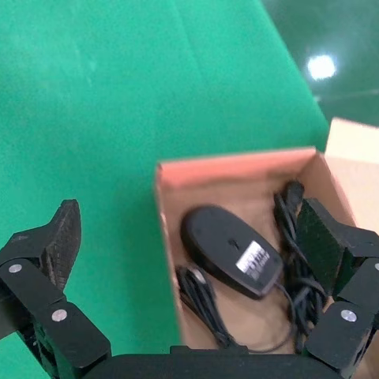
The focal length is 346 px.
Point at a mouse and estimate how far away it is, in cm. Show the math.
Location: (232, 249)
Edges: (185, 217), (276, 283)
Apparent size = √((276 - 185)² + (283 - 217)²) = 112 px
Physical size ≈ 10.9 cm
Depth = focal length · physical size / apparent size = 346 · 10.9 / 112 = 33.7 cm
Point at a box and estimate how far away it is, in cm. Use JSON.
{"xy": [228, 167], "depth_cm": 36.4}
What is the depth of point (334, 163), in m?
0.376
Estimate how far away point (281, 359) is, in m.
0.069
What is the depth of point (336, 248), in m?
0.117
